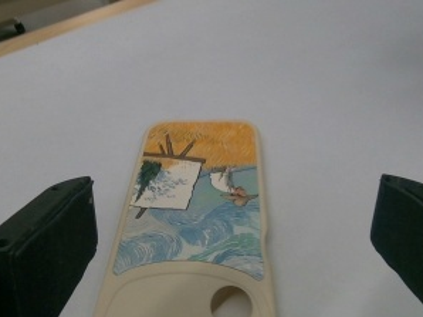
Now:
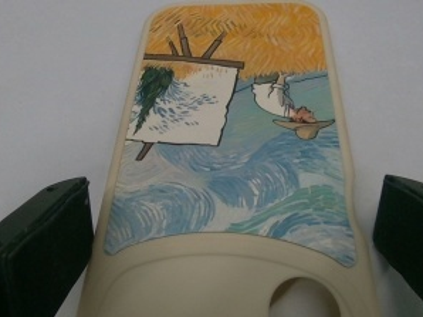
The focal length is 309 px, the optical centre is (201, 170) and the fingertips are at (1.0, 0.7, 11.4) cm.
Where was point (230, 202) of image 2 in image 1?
[191, 243]
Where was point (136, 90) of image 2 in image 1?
[138, 175]
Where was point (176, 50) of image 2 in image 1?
[164, 150]
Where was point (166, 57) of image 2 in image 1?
[157, 155]
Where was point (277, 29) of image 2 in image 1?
[228, 138]
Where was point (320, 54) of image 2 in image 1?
[252, 155]
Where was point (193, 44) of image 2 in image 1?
[175, 147]
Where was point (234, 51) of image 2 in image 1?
[200, 152]
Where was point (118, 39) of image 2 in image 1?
[126, 141]
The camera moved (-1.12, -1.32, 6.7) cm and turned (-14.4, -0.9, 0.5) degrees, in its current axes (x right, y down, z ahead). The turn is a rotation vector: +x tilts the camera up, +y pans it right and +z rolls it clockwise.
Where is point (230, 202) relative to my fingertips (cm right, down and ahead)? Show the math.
In image 1: (191, 243)
Lens distortion: small
Without the rotation = (191, 243) rotated by (14.4, 0.9, -0.5) degrees = (196, 164)
Parallax in y = 164 − 202 = -38 px
Pixels from centre = 164 − 170 = -6 px
Depth = (focal length × move down − pixels from centre × move ahead) / parallax = (309 × (-1.32) − (-6) × 6.7) / (-38) = (-407.88 − (-40.2)) / (-38) = -367.68 / (-38) = 9.7 cm
Right of the camera = (x − centre x) × depth / focal length = (230 − 201) × 9.7 / 309 = 0.9 cm
Down from the camera = (y − centre y) × depth / focal length = (202 − 170) × 9.7 / 309 = 1.0 cm
Offset = (right, down, depth) − fingertips = (0.9, 1.0, 9.7) − (1.0, 0.7, 11.4) = (-0.1, 0.3, -1.7) cm
Would closing now pinch that exact spot? yes
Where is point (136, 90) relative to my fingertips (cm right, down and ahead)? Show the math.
In image 1: (138, 175)
Lens distortion: small
Without the rotation = (138, 175) rotated by (14.4, 0.9, -0.5) degrees = (141, 97)
Parallax in y = 97 − 90 = 7 px, too small to triangulate
Depth by eye ≈ 12.1 cm
Right of the camera = (x − centre x) × depth / focal length = (136 − 201) × 12.1 / 309 = -2.5 cm
Down from the camera = (y − centre y) × depth / focal length = (90 − 170) × 12.1 / 309 = -3.1 cm
Offset = (right, down, depth) − fingertips = (-2.5, -3.1, 12.1) − (1.0, 0.7, 11.4) = (-3.5, -3.8, 0.7) cm
Would closing now pinch that exact spot? no
